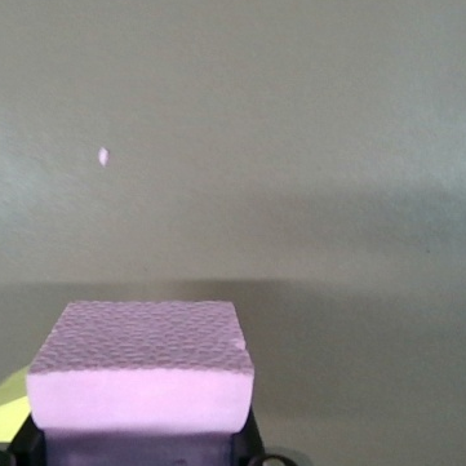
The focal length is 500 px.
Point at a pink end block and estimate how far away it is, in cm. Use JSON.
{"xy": [141, 384], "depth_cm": 12.8}
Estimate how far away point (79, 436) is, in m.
0.132
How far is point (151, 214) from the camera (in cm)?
26.3
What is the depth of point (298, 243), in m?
0.260
